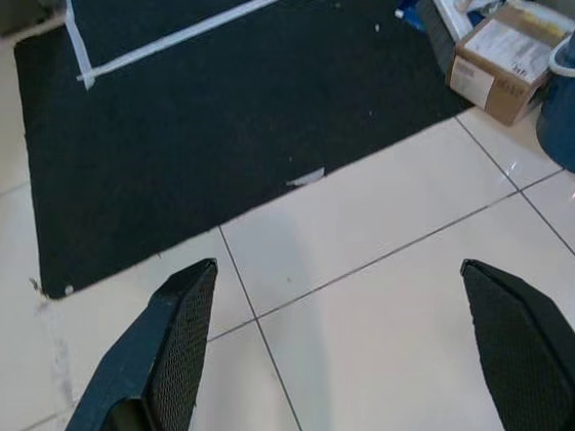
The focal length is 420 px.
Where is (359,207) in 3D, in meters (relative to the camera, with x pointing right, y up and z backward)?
(0.137, 0.015, -0.795)

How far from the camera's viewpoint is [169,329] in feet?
0.258

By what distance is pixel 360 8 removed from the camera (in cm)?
102.7

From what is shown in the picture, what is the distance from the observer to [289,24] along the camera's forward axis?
3.425 feet

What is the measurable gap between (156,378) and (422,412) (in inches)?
25.80

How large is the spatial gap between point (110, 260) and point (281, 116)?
18.27 inches

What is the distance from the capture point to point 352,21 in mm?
1014

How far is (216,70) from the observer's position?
39.97 inches

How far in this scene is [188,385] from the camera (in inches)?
3.38

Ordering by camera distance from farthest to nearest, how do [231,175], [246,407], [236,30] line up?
[236,30] → [231,175] → [246,407]

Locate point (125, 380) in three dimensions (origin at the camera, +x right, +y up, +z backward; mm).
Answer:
(-26, -27, -68)

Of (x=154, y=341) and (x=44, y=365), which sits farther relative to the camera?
(x=44, y=365)

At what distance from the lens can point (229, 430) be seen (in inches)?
25.84

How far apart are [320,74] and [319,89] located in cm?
4.5

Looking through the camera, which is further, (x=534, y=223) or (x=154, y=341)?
(x=534, y=223)

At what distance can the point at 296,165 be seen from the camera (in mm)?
859

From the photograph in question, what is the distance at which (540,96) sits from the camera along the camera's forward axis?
79.8cm

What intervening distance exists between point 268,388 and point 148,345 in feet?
2.147

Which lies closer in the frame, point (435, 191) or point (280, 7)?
point (435, 191)

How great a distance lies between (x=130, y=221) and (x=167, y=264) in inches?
5.41

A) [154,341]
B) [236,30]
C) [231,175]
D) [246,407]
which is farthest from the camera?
[236,30]

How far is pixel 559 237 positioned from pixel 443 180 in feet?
0.715

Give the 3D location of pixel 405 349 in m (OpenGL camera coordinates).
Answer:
(0.190, -0.216, -0.668)
